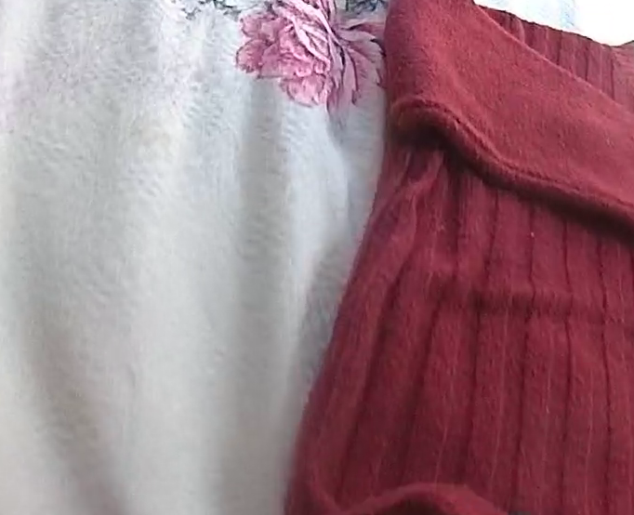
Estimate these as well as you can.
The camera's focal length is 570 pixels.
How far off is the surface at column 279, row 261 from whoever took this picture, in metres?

0.234

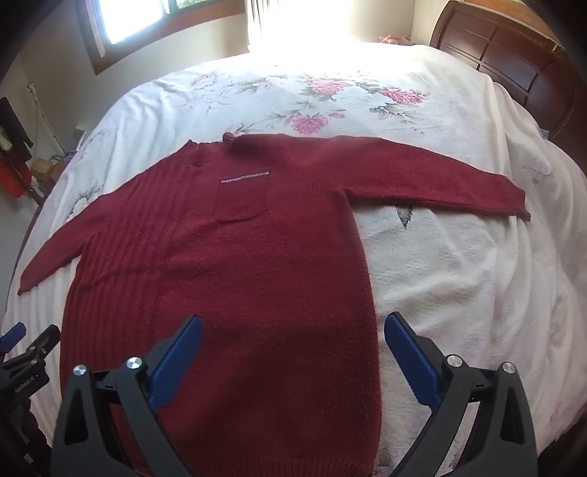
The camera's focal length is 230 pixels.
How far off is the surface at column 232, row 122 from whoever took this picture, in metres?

0.493

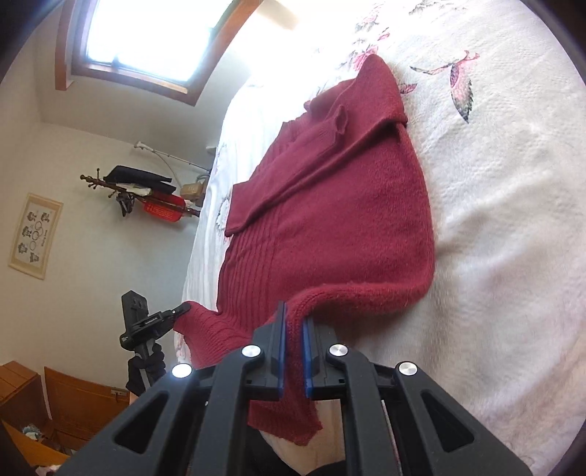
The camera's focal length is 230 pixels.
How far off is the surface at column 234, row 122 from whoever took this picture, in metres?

1.060

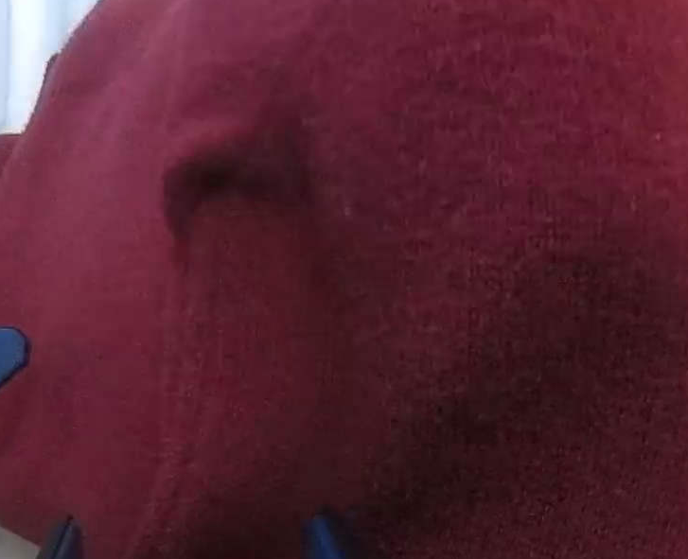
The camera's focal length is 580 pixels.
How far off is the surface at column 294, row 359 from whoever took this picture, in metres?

0.117

